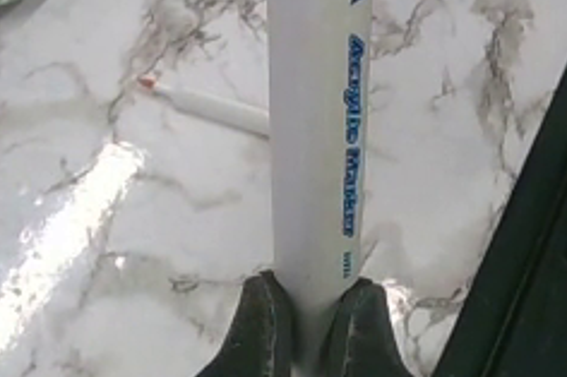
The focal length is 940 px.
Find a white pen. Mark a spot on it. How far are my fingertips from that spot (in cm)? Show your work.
Where the fingertips would meet: at (324, 303), depth ≈ 14.9 cm
White pen: at (323, 56), depth ≈ 11.0 cm
Forward = object depth - fingertip depth = 11.0 - 14.9 = -3.9 cm
Right of the fingertips ≈ 0.2 cm
Down from the fingertips ≈ -3.4 cm
Straight-line distance = √(forward² + right² + down²) = √((-3.9)² + 0.2² + (-3.4)²) = 5.2 cm
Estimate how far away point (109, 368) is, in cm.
39.4
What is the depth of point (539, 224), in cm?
52.2
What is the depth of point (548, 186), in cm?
53.7
